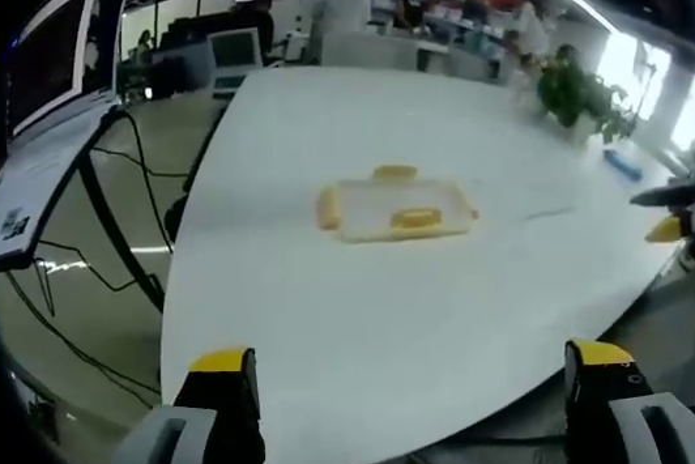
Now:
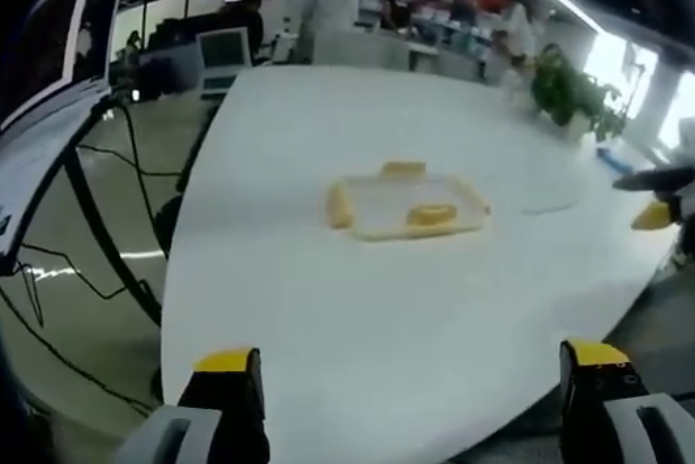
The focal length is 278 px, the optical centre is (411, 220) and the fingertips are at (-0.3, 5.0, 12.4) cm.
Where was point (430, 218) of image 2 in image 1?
[415, 221]
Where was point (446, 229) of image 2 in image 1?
[430, 232]
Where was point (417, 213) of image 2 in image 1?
[401, 216]
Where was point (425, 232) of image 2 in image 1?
[408, 234]
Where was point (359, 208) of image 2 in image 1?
[348, 211]
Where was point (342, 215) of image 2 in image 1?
[331, 216]
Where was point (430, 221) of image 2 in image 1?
[415, 224]
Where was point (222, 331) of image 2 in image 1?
[222, 327]
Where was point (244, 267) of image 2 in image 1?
[240, 265]
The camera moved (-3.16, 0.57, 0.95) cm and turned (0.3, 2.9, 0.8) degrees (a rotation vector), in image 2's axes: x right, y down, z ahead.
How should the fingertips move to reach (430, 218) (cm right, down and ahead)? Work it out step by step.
Same point in image 1: (415, 221)
Lens distortion: small
Corrected for the turn = (415, 221) rotated by (-0.3, -2.9, -0.8) degrees = (401, 222)
Parallax in x = 401 - 430 = -29 px
Pixels from centre = 401 - 411 = -10 px
Depth = (focal length × move right - pixels from centre × move ahead) / parallax = (278 × (-3.16) - (-10) × 0.95) / (-29) = (-878.48 - (-9.5)) / (-29) = -868.98 / (-29) = 30.0 cm
Right of the camera = (x - centre x) × depth / focal length = (430 - 411) × 30.0 / 278 = 2.1 cm
Down from the camera = (y - centre y) × depth / focal length = (218 - 220) × 30.0 / 278 = -0.2 cm
From the fingertips = (right, down, depth) - fingertips = (2.1, -0.2, 30.0) - (-0.3, 5.0, 12.4) = (2.4, -5.2, 17.6) cm
Between the fingers? no
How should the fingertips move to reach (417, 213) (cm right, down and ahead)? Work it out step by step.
Same point in image 1: (401, 216)
Lens distortion: small
Corrected for the turn = (401, 216) rotated by (-0.3, -2.9, -0.8) degrees = (387, 218)
Parallax in x = 387 - 417 = -30 px
Pixels from centre = 387 - 411 = -24 px
Depth = (focal length × move right - pixels from centre × move ahead) / parallax = (278 × (-3.16) - (-24) × 0.95) / (-30) = (-878.48 - (-22.8)) / (-30) = -855.68 / (-30) = 28.5 cm
Right of the camera = (x - centre x) × depth / focal length = (417 - 411) × 28.5 / 278 = 0.6 cm
Down from the camera = (y - centre y) × depth / focal length = (213 - 220) × 28.5 / 278 = -0.7 cm
From the fingertips = (right, down, depth) - fingertips = (0.6, -0.7, 28.5) - (-0.3, 5.0, 12.4) = (0.9, -5.7, 16.1) cm
Between the fingers? no
